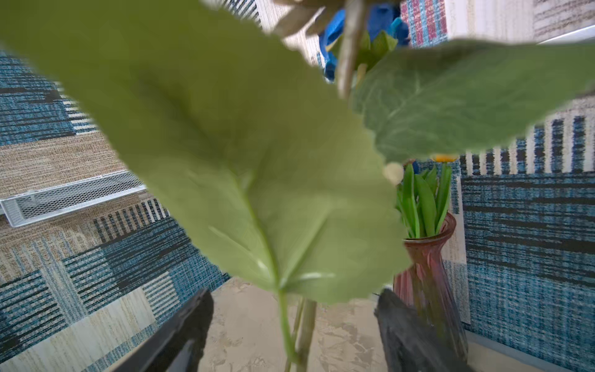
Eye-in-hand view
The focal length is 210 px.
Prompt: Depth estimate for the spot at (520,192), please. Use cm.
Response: About 28 cm.

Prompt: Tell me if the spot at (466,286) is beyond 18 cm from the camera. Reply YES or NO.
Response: YES.

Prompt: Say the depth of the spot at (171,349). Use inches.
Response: About 3 in.

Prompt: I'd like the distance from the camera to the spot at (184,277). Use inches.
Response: About 26 in.

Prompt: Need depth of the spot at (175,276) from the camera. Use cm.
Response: About 64 cm.

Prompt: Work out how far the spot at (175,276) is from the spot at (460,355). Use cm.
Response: About 69 cm.

